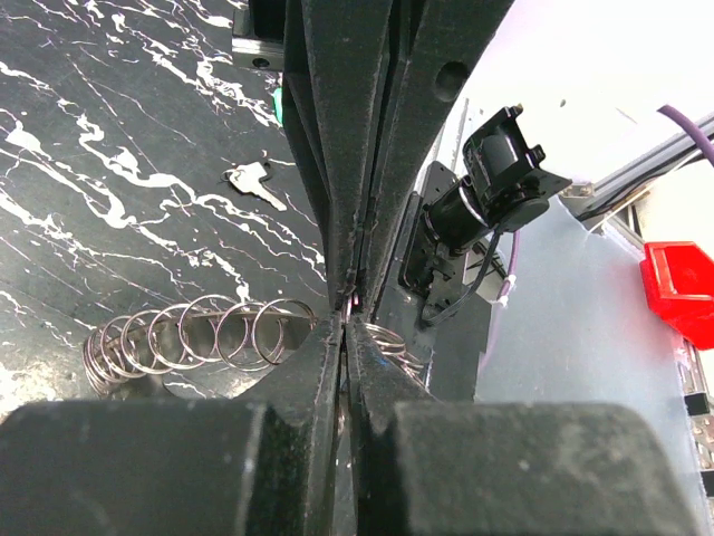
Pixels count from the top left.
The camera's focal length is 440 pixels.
Q: i need the depth for pixel column 330, row 296
I need it in centimeters. Tell me briefly.
A: The distance between the lens and pixel column 330, row 296 is 14.7 cm.
Q: i need the depth for pixel column 639, row 356
I need it in centimeters. Tell me briefly.
A: The distance between the lens and pixel column 639, row 356 is 60.3 cm.
Q: i need the depth for pixel column 558, row 87
I need it in centimeters. Tell me briefly.
A: The distance between the lens and pixel column 558, row 87 is 33.6 cm.
Q: i need the depth for pixel column 227, row 188
I need it in centimeters. Tell me briefly.
A: The distance between the lens and pixel column 227, row 188 is 35.9 cm.
Q: i need the depth for pixel column 425, row 24
I need it in centimeters. Tell me briefly.
A: The distance between the lens and pixel column 425, row 24 is 9.7 cm.
Q: i need the depth for pixel column 107, row 89
I need it in centimeters. Tell me briefly.
A: The distance between the lens and pixel column 107, row 89 is 34.0 cm.
Q: Please tell me the depth of pixel column 41, row 80 as seen from the camera. I need it in centimeters. Tell me briefly.
A: The distance between the lens and pixel column 41, row 80 is 31.4 cm.
